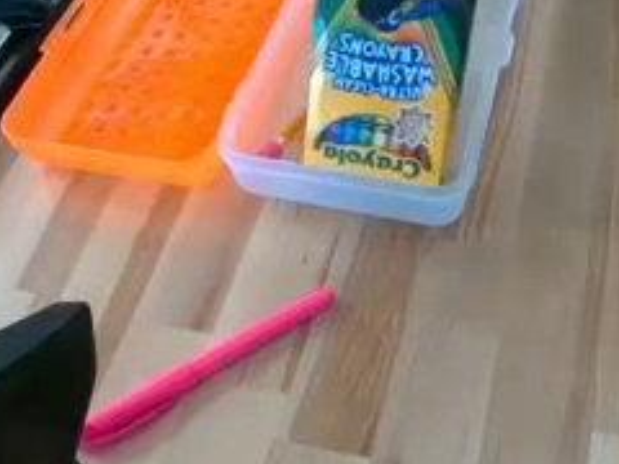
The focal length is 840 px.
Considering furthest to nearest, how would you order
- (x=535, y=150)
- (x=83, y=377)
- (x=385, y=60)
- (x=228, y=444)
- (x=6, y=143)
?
(x=6, y=143), (x=535, y=150), (x=385, y=60), (x=228, y=444), (x=83, y=377)

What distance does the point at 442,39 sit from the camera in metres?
0.404

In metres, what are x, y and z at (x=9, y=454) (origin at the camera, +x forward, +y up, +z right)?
(0.085, -0.022, -0.030)

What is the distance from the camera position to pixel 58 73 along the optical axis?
52.5 centimetres

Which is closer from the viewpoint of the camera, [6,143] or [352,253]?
[352,253]

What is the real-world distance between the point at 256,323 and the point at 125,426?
76mm

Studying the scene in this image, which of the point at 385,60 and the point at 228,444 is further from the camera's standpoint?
the point at 385,60

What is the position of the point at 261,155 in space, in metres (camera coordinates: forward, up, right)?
(0.453, 0.041, -0.025)

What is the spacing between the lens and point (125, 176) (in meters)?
0.485

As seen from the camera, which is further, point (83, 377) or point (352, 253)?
point (352, 253)

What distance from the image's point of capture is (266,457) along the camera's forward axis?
370 mm

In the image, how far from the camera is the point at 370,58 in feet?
1.365

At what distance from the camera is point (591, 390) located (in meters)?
0.361

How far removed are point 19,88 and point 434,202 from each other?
0.959 ft

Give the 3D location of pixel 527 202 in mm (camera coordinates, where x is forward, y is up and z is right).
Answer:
(428, 16, 113)

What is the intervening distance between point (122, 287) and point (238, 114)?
109 millimetres

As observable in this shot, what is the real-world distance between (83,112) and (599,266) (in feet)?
1.036

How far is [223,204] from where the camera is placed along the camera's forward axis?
46.1 cm

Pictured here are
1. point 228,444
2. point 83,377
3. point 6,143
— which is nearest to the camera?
point 83,377

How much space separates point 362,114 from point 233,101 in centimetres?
7.7

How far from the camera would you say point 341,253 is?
0.428m

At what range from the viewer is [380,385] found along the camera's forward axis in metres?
0.380

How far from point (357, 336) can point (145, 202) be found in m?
0.151
